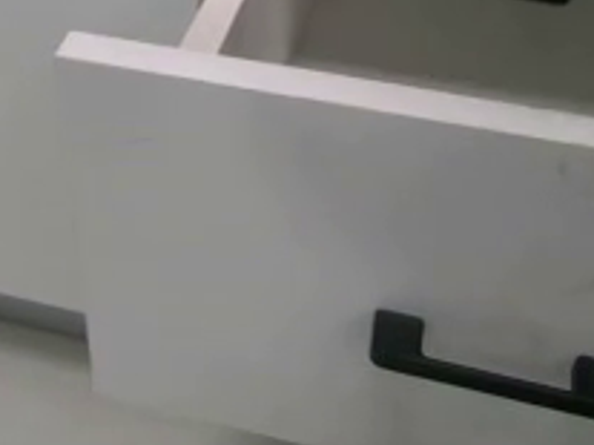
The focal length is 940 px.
Operator: Could you estimate how far the surface at column 426, row 33 is from the camera? Give it in m. A rough figure will do.
Robot: 0.66 m.
Operator: Work out how far the surface at column 394, row 432 is from the camera's viewpoint. Give it in m. A rough figure will do.
Robot: 0.46 m.
Operator: So how far away from us is the surface at column 53, row 391 in this picture? Give it in m. A rough figure will do.
Robot: 0.82 m.
Operator: How far is the surface at column 297, row 320 from me, looking through this camera? Give it in m. A rough figure will do.
Robot: 0.43 m.
